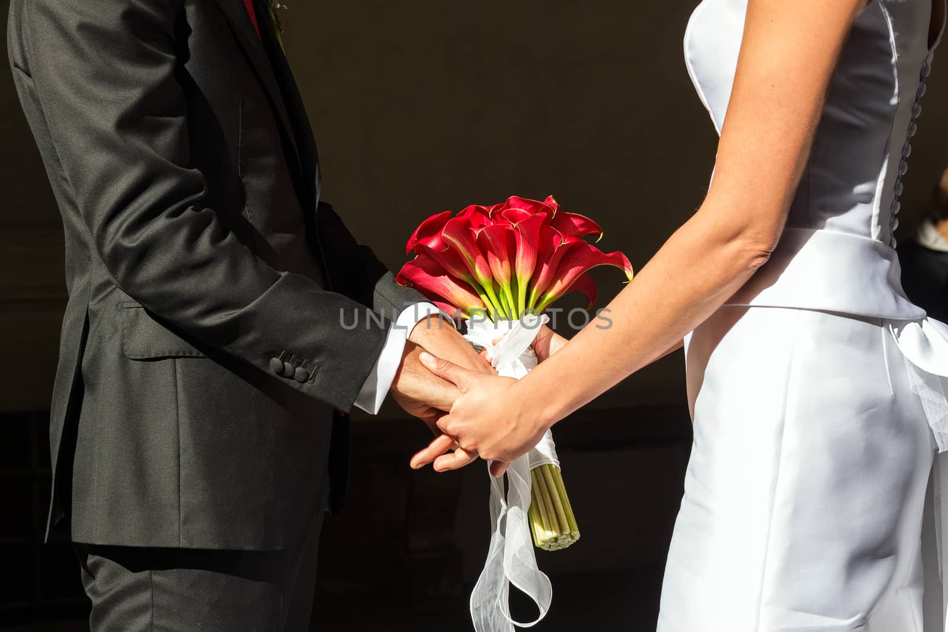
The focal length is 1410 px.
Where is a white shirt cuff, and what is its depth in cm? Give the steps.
Pixel: (391, 357)
Opposite edges: (362, 409), (421, 302)
Span in the image = √((421 - 362)² + (409 - 302)²) = 122 px
Physical span ≈ 10.6 cm
Distance from the camera = focal length × physical span / span in the image = 1410 × 10.6 / 122 = 122.5 cm
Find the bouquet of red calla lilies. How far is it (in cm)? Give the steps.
Pixel: (508, 302)
Opposite edges: (494, 205), (557, 547)
Span in the image = √((557 - 494)² + (547 - 205)²) = 348 px
Physical span ≈ 31.9 cm
Distance from the camera = focal length × physical span / span in the image = 1410 × 31.9 / 348 = 129.2 cm
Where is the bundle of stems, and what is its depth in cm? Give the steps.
Pixel: (551, 510)
Opposite edges: (543, 465), (557, 549)
Span in the image = √((557 - 543)² + (549 - 465)²) = 85 px
Physical span ≈ 7.9 cm
Distance from the camera = focal length × physical span / span in the image = 1410 × 7.9 / 85 = 131.0 cm
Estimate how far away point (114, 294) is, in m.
1.159
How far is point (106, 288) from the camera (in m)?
1.162
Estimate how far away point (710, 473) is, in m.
1.145
